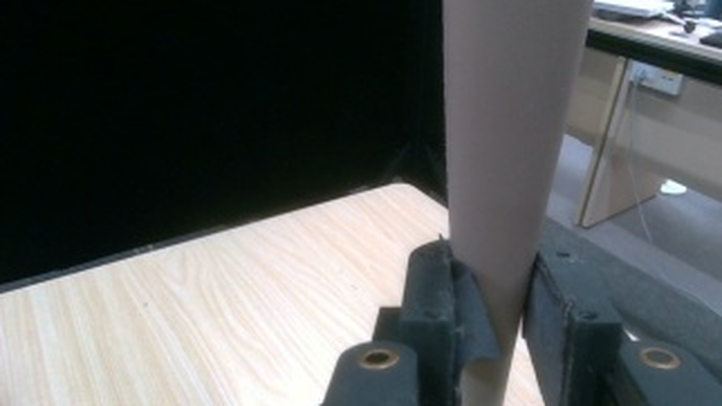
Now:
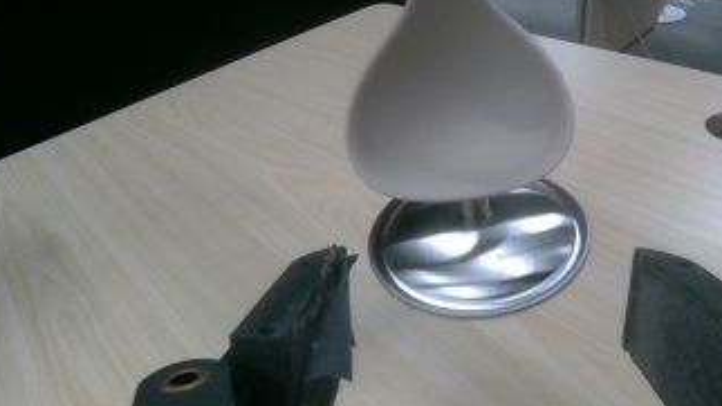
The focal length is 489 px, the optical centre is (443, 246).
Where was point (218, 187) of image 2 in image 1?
[200, 402]
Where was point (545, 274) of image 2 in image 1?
out of view
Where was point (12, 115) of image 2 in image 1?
[26, 238]
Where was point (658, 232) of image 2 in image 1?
out of view
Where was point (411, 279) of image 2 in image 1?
out of view
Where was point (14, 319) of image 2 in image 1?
out of view
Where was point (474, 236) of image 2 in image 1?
out of view
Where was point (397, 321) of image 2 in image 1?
out of view
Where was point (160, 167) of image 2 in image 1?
[150, 353]
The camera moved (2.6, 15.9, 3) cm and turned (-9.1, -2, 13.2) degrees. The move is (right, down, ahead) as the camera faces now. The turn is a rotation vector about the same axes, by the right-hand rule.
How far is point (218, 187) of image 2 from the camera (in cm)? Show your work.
In image 1: (200, 402)
Lens distortion: small
Corrected for the turn = (200, 402) rotated by (9.1, 2, -13.2) degrees = (262, 365)
Shift in y = 365 - 187 = 178 px
Pixels from centre = 365 - 246 = 119 px
Depth = (focal length * move down - pixels from centre * move ahead) / shift = (489 * 15.9 - 119 * 3) / 178 = (7775.1 - 357) / 178 = 7418.1 / 178 = 41.7 cm
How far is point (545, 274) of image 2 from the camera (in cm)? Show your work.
In image 1: out of view, so can't triangulate
Depth by eye ≈ 29.7 cm
